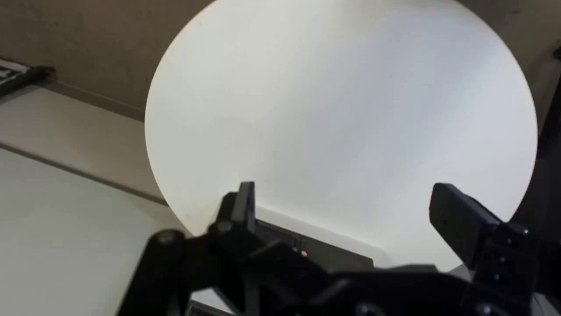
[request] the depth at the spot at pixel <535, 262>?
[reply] Roughly 94 millimetres
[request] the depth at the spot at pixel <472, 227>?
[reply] Roughly 129 millimetres
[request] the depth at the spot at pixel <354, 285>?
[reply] Roughly 83 millimetres
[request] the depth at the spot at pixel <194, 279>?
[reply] Roughly 110 millimetres
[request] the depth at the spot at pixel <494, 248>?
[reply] Roughly 99 millimetres
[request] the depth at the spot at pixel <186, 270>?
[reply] Roughly 100 millimetres
